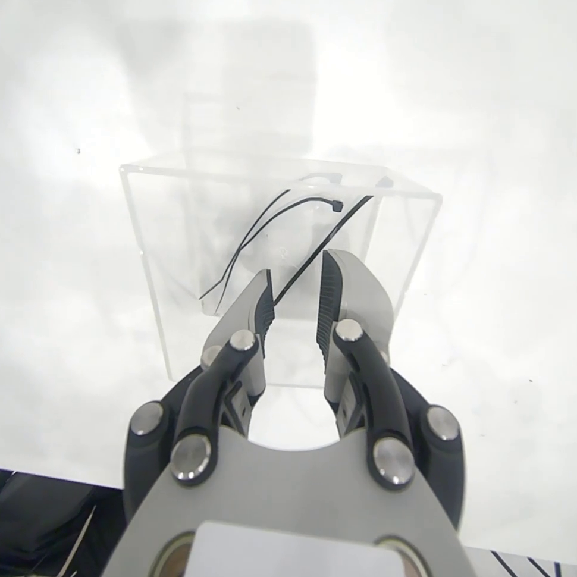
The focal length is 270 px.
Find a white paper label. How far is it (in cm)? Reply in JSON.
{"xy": [236, 564], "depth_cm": 4.7}
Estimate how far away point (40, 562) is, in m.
0.62
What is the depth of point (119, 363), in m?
0.18
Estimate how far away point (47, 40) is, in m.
0.10
